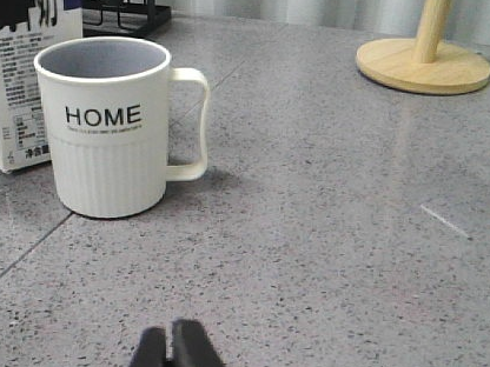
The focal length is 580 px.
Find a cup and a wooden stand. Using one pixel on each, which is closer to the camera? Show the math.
Cup: at (104, 84), depth: about 32.2 cm
Wooden stand: at (423, 64), depth: about 57.8 cm
Compare the depths: 32.2 < 57.8
Answer: cup
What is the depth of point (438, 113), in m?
0.51
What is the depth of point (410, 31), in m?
0.72
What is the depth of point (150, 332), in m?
0.11
